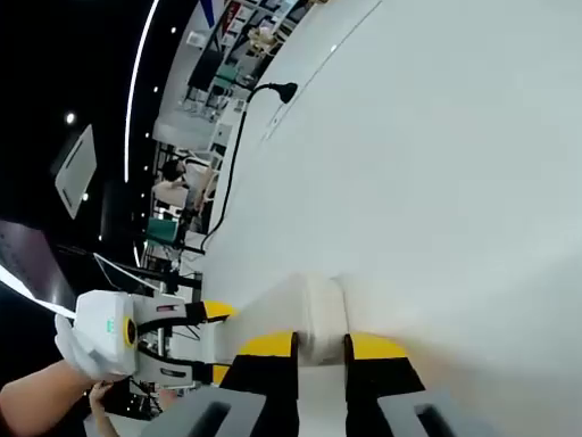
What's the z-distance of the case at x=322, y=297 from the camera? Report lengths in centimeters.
The case at x=322, y=297 is at a depth of 12.8 centimeters.
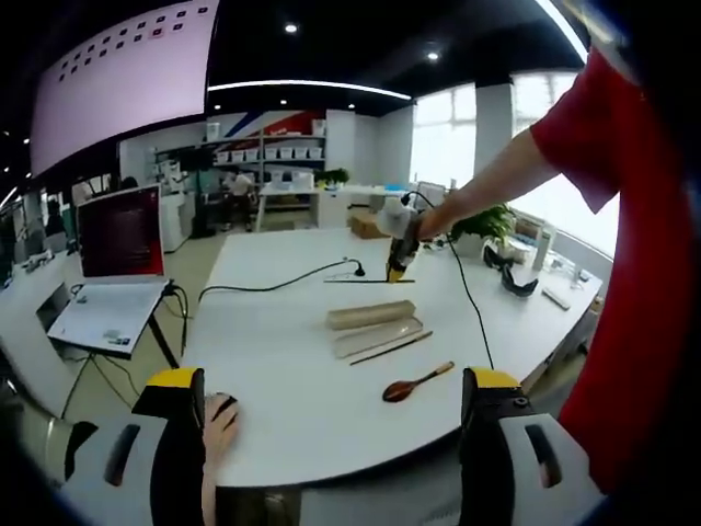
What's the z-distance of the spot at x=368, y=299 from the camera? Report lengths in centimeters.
The spot at x=368, y=299 is at a depth of 68.1 centimeters.
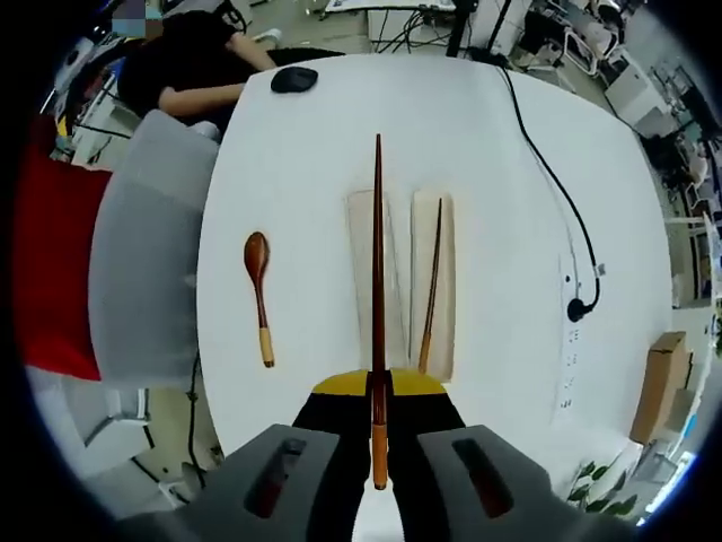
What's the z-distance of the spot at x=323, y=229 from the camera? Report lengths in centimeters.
The spot at x=323, y=229 is at a depth of 30.7 centimeters.
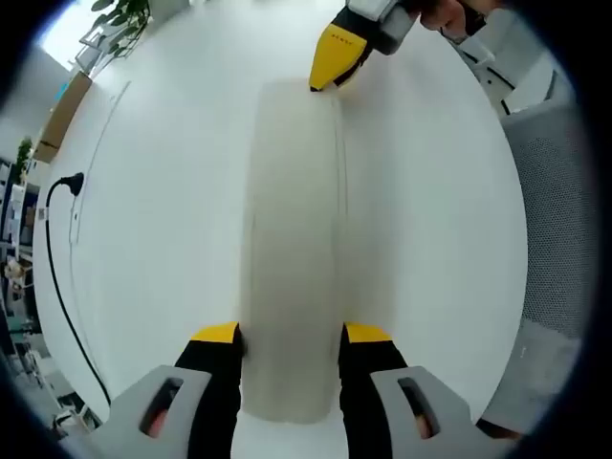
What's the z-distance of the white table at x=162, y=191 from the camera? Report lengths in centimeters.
The white table at x=162, y=191 is at a depth of 14.8 centimeters.
